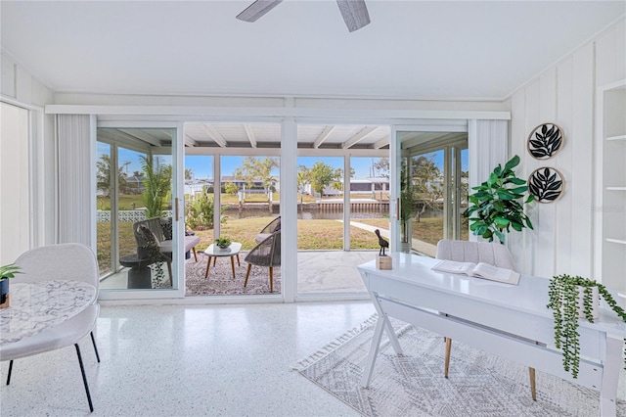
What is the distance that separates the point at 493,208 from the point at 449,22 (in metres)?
1.75

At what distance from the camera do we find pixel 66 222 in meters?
3.16

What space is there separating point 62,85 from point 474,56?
162 inches

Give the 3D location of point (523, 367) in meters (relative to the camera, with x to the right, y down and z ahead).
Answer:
(1.48, 1.12, 2.10)

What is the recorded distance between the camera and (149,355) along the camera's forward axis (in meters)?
2.28

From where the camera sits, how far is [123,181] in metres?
3.36

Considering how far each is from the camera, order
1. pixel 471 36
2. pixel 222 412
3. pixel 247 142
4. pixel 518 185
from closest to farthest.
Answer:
1. pixel 222 412
2. pixel 471 36
3. pixel 518 185
4. pixel 247 142

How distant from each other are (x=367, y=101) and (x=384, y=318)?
7.93 feet

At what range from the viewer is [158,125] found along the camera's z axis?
330cm

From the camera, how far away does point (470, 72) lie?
2.99 meters

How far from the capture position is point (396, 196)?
3469mm

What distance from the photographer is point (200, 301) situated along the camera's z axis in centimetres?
337

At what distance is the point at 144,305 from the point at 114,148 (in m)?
1.77

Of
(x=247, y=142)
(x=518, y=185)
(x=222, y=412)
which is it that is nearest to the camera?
(x=222, y=412)

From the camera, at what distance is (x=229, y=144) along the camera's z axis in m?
6.04

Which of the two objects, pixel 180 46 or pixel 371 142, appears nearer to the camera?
pixel 180 46

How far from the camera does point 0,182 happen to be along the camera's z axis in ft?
9.69

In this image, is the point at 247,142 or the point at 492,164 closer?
the point at 492,164

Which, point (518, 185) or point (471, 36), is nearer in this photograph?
point (471, 36)

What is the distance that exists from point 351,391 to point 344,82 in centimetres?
277

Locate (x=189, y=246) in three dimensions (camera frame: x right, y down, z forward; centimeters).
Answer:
(-168, 51, 406)

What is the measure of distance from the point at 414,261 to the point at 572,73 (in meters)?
2.27

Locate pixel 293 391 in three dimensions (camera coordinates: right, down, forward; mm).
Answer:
(-120, 1148, 1880)
